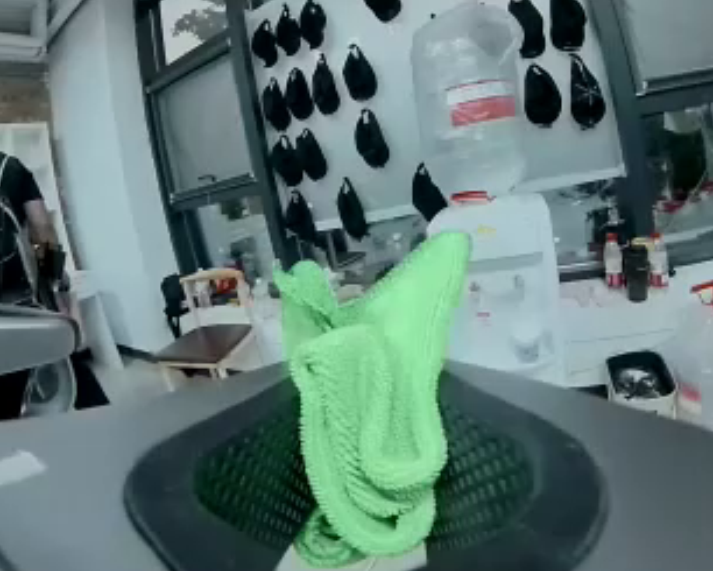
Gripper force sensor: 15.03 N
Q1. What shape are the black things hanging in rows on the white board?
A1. Roughly oval, like teardrops

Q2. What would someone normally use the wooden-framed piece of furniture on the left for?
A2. Sitting on

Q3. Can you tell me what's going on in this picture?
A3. A folded bright green cloth is in the foreground of a room with a water dispenser, a wooden chair, and rows of dark items hanging on a white board by the windows.

Q4. Give an estimate of the distance between the dispenser @ <504, 276> and the cloth @ <366, 404>. Report lengths in cm.
A4. 83.3

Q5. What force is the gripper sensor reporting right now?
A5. 15.03 N

